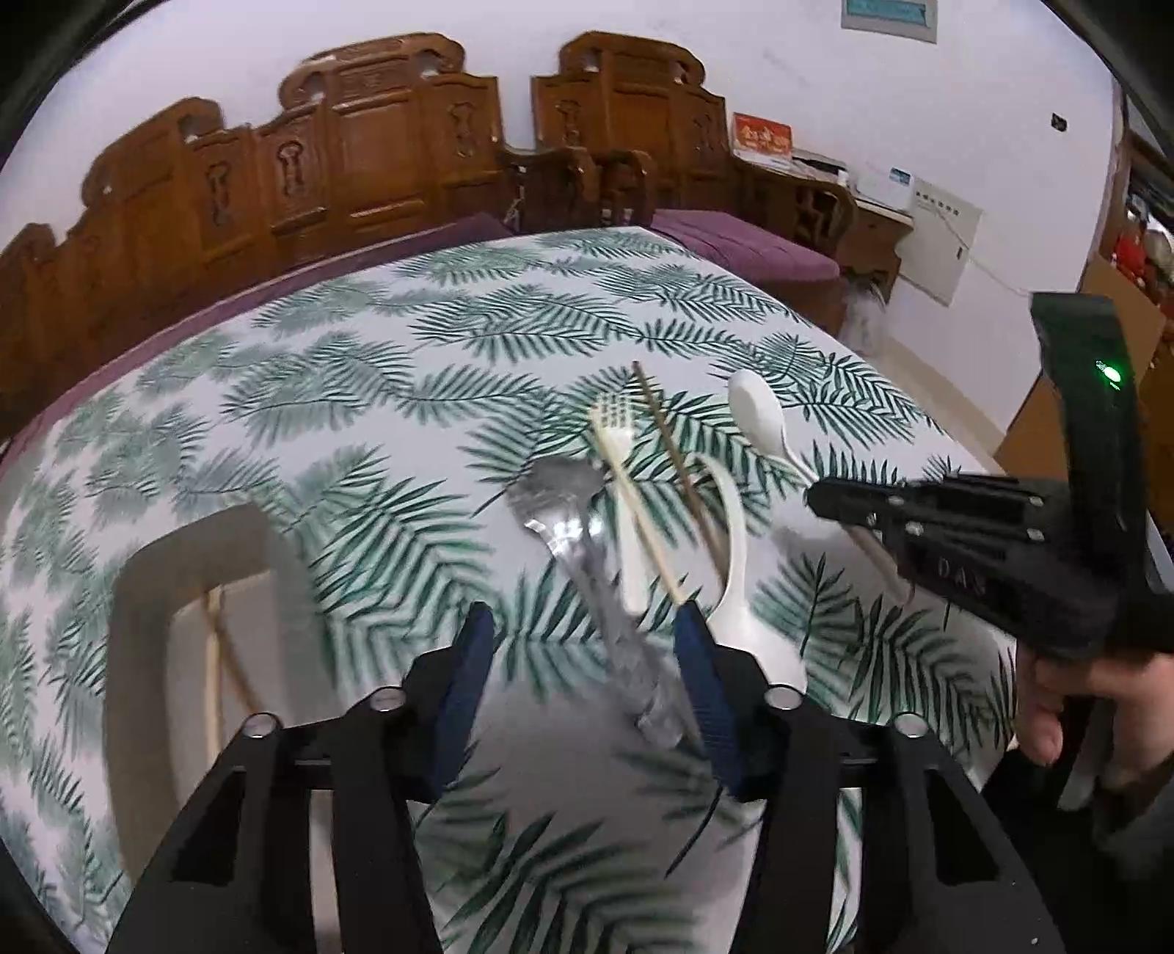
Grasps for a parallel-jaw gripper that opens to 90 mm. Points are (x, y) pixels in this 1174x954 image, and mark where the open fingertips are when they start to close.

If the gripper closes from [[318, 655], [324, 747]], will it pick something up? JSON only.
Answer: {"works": false, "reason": "finger_hits_object"}

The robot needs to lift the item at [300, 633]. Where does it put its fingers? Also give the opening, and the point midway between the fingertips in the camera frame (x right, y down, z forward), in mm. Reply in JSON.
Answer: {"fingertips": [[268, 646], [343, 604]], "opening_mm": 45, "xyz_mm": [-129, 58, 172]}

